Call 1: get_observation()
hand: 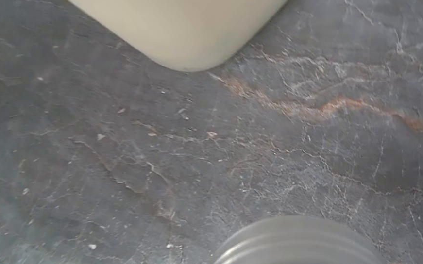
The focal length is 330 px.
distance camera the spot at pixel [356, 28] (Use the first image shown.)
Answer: Roughly 23.4 cm.
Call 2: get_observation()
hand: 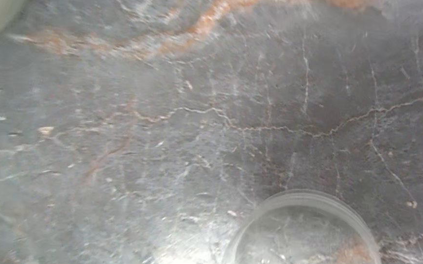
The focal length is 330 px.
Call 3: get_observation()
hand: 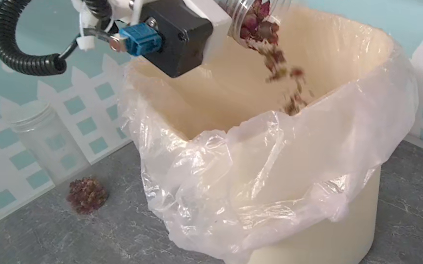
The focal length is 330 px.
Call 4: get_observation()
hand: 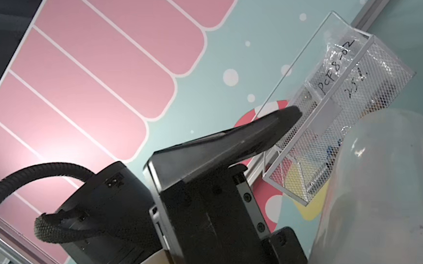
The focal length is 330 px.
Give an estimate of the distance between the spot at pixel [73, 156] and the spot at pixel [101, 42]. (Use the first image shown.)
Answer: Roughly 9.1 cm.
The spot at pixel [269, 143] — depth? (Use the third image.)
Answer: 19.3 cm or so.
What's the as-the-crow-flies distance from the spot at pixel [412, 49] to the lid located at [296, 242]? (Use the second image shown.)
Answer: Roughly 8.9 cm in a straight line.
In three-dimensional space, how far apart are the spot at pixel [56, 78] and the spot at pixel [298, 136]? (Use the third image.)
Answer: Looks like 63.7 cm.
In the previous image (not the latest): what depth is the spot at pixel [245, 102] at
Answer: Close to 38.8 cm.
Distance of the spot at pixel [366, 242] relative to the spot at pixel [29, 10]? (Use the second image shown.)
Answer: The distance is about 18.4 cm.
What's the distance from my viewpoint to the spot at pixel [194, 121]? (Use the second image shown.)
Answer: I'd estimate 15.3 cm.
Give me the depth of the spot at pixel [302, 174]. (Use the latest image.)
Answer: About 48.4 cm from the camera.
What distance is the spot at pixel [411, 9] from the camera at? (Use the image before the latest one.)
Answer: The camera is 45.2 cm from the spot at pixel [411, 9].
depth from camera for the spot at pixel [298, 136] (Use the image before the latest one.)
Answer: About 19.3 cm from the camera.
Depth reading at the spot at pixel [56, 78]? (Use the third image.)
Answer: It's roughly 72.6 cm from the lens.
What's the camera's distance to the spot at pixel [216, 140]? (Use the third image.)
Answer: Roughly 19.9 cm.
